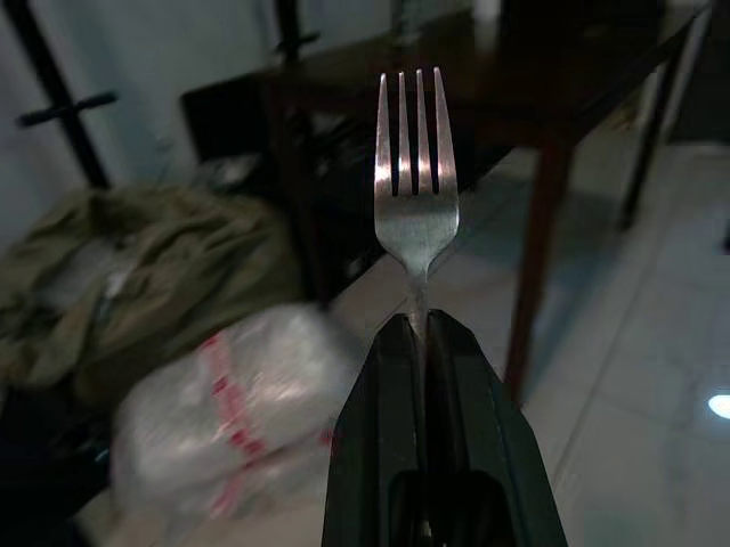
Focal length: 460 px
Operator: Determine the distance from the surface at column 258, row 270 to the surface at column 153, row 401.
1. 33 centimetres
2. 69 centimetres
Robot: 1
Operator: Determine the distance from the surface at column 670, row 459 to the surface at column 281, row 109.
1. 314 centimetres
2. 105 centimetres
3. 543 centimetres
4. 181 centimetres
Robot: 2
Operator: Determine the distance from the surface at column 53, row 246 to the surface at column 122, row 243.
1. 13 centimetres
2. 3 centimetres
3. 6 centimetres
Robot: 1
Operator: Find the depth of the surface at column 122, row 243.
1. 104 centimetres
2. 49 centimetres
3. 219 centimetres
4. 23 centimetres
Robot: 1
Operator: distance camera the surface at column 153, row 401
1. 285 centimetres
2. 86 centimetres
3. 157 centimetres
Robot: 2
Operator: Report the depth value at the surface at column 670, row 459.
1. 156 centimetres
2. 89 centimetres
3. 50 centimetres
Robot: 2
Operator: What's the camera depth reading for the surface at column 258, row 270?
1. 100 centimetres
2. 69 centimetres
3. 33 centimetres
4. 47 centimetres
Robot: 1
